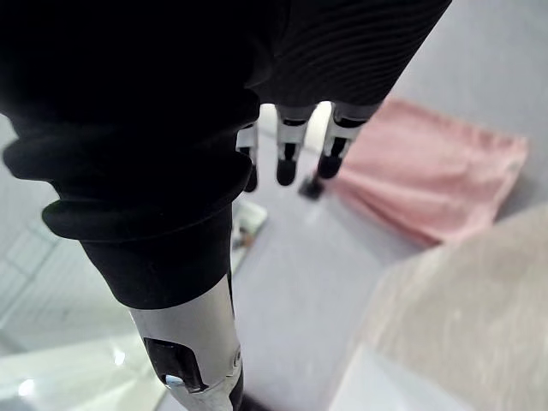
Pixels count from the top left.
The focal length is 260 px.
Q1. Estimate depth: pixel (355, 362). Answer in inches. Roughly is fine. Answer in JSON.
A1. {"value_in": 20}

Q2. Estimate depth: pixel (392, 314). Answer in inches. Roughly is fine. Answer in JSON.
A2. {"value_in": 18}

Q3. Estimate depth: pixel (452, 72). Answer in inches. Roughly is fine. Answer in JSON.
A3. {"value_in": 24}

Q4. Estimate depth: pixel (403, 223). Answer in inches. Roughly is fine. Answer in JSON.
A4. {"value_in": 22}

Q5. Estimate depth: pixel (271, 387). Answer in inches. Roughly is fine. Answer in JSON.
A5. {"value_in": 22}

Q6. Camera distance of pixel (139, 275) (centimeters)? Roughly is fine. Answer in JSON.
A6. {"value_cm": 6}

